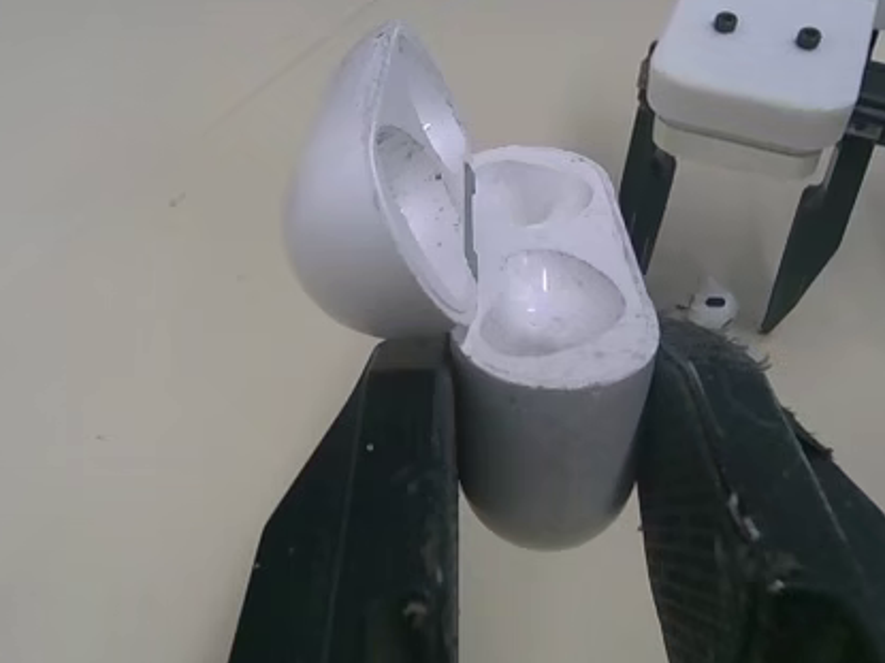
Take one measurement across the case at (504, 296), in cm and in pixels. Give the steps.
Physical size ≈ 4.8 cm
Edge pixels: (335, 77), (631, 460)
Size in the image = √((631 - 335)² + (460 - 77)²) = 484 px
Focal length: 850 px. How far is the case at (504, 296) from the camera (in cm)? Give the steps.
Distance = focal length × physical size / size in the image = 850 × 4.8 / 484 = 8.4 cm
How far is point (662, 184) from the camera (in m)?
0.24
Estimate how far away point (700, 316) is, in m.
0.28
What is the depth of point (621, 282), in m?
0.09
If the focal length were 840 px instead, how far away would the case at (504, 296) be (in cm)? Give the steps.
Distance = focal length × physical size / size in the image = 840 × 4.8 / 484 = 8.3 cm
